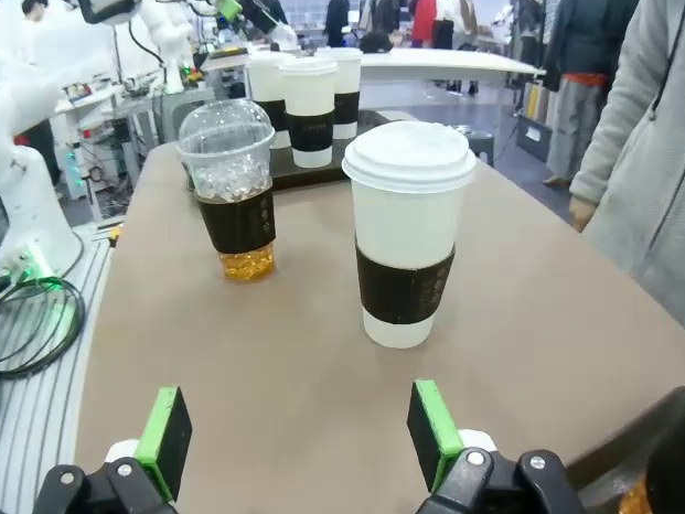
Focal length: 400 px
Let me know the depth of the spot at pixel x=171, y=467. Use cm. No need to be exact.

10 cm

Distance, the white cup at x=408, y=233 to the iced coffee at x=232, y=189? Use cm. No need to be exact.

17 cm

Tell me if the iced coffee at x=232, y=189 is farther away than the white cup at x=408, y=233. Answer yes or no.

Yes

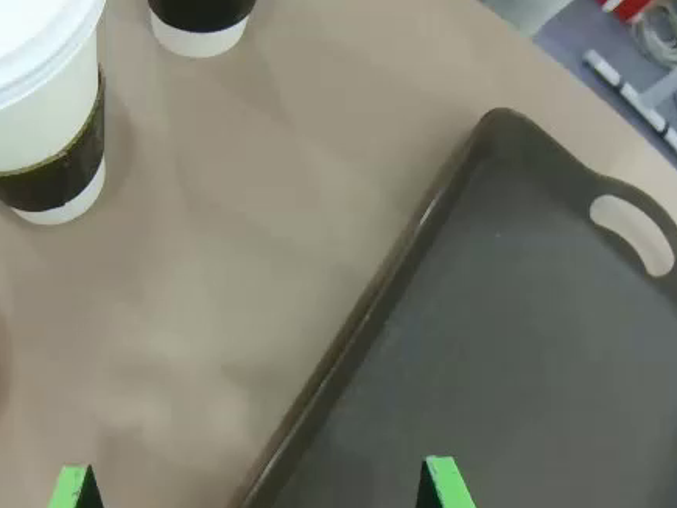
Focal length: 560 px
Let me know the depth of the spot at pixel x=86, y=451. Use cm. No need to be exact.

26 cm

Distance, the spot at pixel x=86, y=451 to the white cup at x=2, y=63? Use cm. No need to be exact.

20 cm

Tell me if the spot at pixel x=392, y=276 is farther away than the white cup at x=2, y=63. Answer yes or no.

Yes

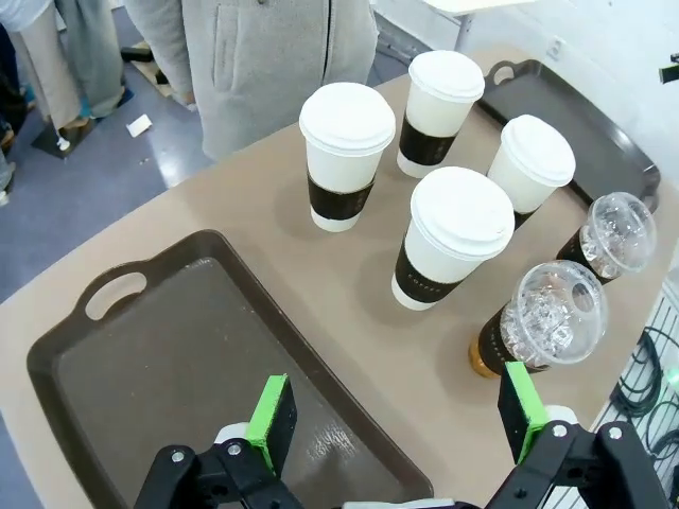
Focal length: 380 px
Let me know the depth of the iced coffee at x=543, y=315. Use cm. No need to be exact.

28 cm

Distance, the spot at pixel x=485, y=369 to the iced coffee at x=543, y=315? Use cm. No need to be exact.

12 cm

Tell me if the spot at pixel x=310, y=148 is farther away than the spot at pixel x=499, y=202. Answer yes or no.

Yes

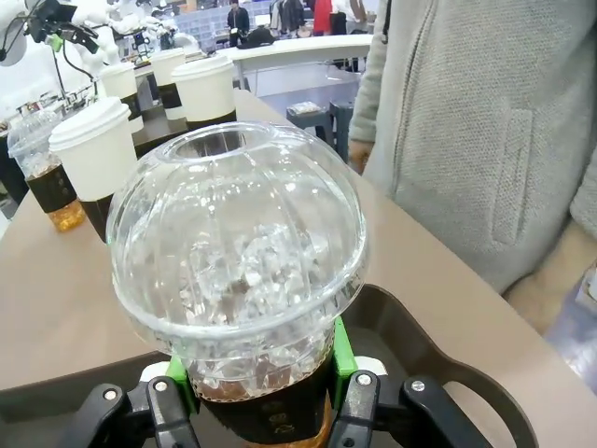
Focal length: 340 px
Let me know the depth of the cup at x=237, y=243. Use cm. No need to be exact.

10 cm

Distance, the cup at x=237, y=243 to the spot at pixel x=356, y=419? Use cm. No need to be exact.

6 cm

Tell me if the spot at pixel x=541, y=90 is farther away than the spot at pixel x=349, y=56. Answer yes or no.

No

